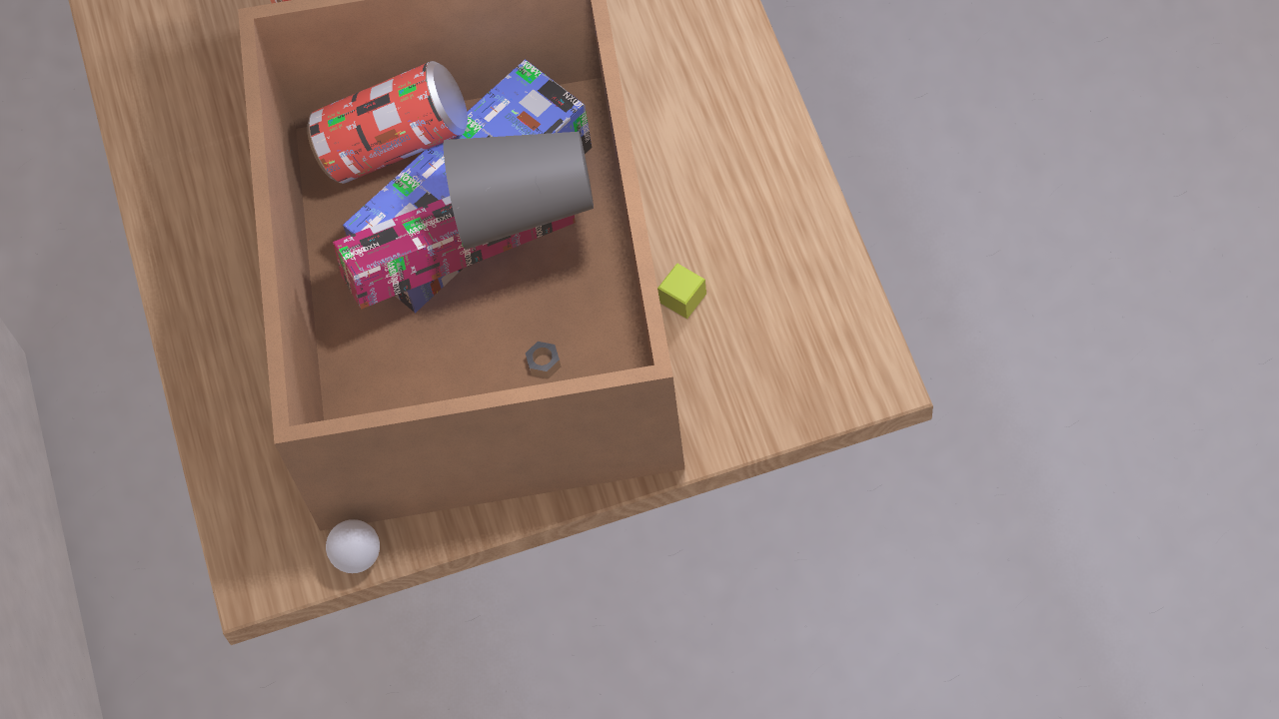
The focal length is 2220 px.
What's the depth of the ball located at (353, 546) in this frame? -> Approximately 1.75 m.
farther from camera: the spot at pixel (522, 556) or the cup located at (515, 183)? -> The spot at pixel (522, 556).
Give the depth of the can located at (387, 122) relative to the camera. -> Approximately 1.84 m.
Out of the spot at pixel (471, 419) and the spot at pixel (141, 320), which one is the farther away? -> The spot at pixel (141, 320).
